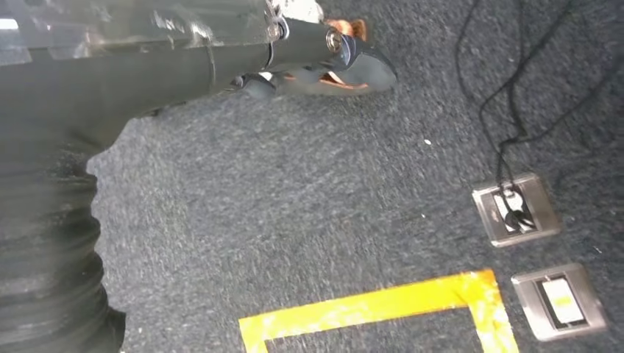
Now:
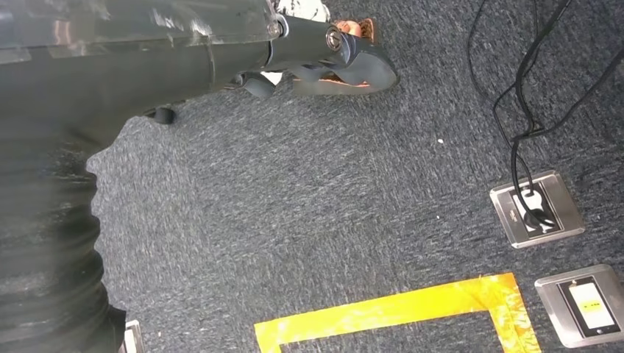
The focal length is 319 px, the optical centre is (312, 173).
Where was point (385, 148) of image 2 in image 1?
[374, 148]
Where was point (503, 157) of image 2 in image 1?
[487, 160]
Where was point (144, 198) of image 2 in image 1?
[125, 192]
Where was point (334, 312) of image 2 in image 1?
[319, 308]
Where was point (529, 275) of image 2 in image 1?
[508, 272]
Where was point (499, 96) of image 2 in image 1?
[484, 101]
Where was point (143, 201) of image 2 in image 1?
[125, 195]
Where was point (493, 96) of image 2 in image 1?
[479, 100]
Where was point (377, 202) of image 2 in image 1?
[364, 200]
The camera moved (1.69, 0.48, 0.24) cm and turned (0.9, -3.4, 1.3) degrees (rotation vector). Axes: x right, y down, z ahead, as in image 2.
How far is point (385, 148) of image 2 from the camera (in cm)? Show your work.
Same point in image 1: (374, 148)
Lens distortion: small
With the camera's turn undone = (374, 148) rotated by (-0.9, 3.4, -1.3) degrees = (393, 151)
Shift in x = 393 - 385 = 8 px, too small to triangulate
Depth: about 66.5 cm
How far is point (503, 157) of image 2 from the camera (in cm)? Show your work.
Same point in image 1: (487, 160)
Lens distortion: small
With the camera's turn undone = (487, 160) rotated by (-0.9, 3.4, -1.3) degrees = (512, 160)
Shift in x = 512 - 503 = 9 px, too small to triangulate
Depth: about 57.6 cm
